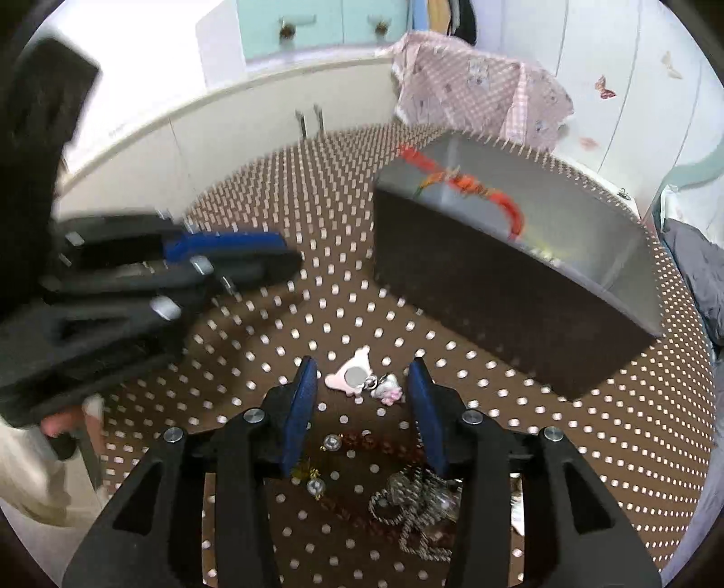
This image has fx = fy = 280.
[request] Depth difference? the surface at (359,60) vs. the surface at (447,233).
[reply] Approximately 555 millimetres.
[request] distance the surface at (226,118) and the surface at (447,233)
[reply] Approximately 682 millimetres.
[request] Say the depth of the surface at (226,118).
[reply] Approximately 521 millimetres.
[request] how far away is the surface at (148,161) from the camera in this shot
[reply] Approximately 435 millimetres.
